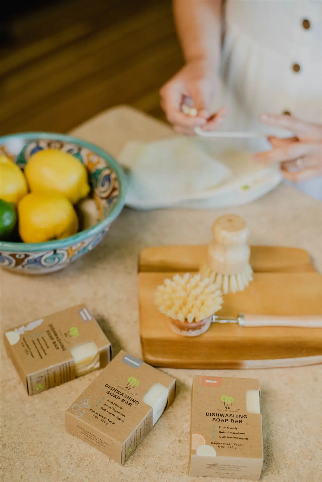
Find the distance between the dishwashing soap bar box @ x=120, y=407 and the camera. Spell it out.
Thirty-one inches.
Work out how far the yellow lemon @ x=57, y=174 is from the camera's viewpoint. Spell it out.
Thirty-eight inches.
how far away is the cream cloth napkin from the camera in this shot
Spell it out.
Forty-four inches.
